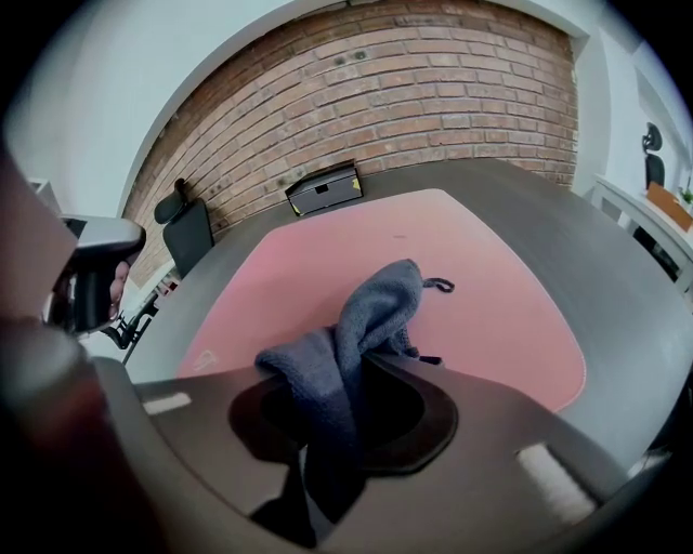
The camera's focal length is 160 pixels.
How much distance separates the camera from the spot at pixel (269, 236)? (Unit: millimeters) Roughly is fine.
around 402 millimetres

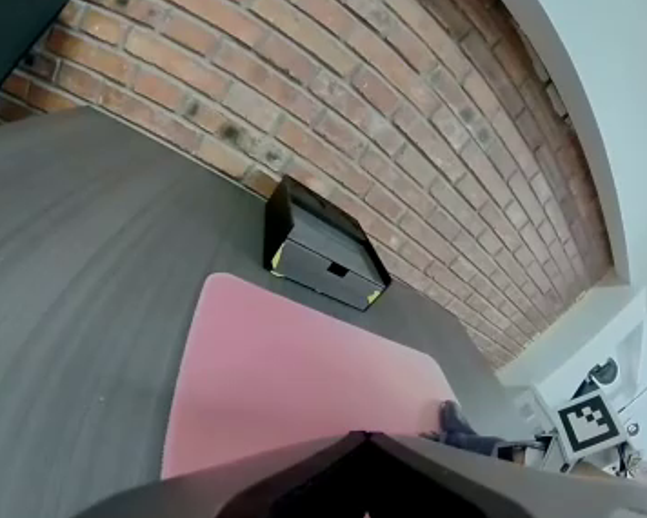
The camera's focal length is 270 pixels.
How much distance separates the camera from the black box at (326, 257)? (Unit: millimeters) Roughly is fine.
around 405 millimetres

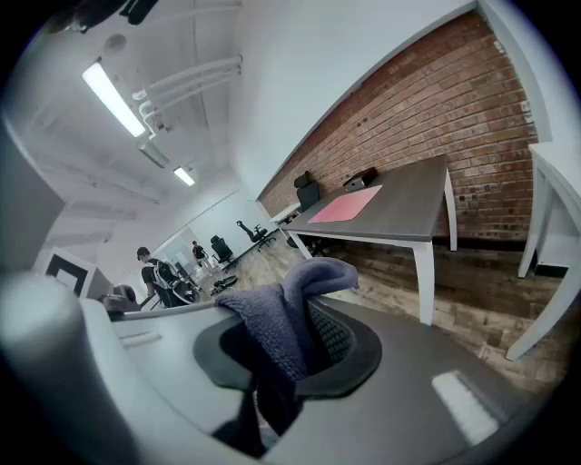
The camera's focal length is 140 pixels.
How much distance separates the camera from the cloth at (283, 318)? (Unit: millimeters) Roughly is fine.
around 80 millimetres

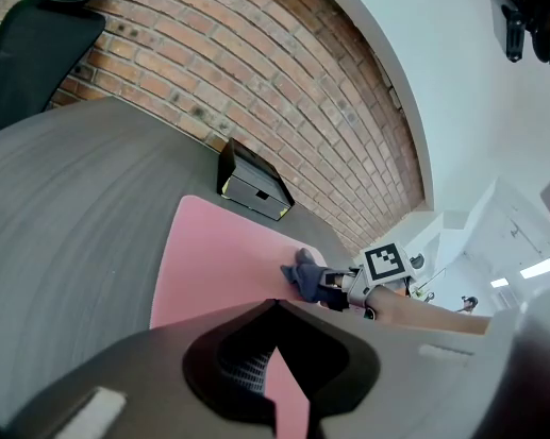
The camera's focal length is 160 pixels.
How much distance separates the camera from the spot at pixel (204, 299)? (Unit: millimeters) Roughly is fine.
around 172 millimetres

